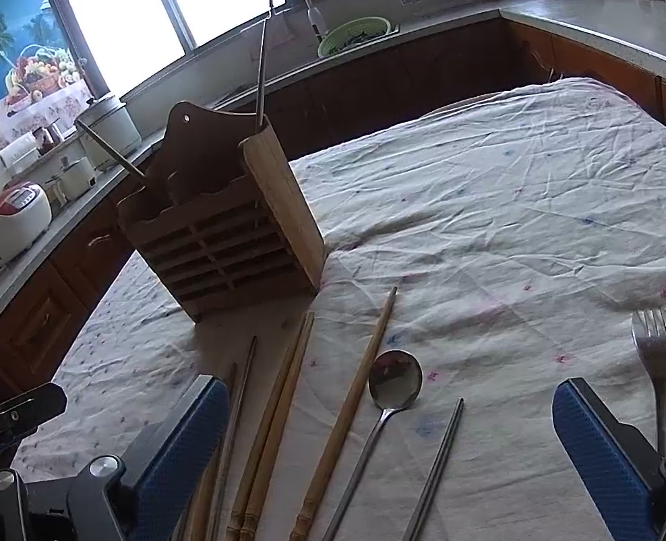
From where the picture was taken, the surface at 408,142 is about 52 centimeters away.
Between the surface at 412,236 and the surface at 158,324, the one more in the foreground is the surface at 412,236.
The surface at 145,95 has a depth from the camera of 203 centimeters.
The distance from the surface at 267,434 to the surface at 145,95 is 233 centimeters.
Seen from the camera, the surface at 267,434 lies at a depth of 25 centimeters.
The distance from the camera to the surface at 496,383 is 21 centimeters.
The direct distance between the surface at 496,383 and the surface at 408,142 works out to 39 centimeters.
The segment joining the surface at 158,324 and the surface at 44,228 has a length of 115 centimeters.
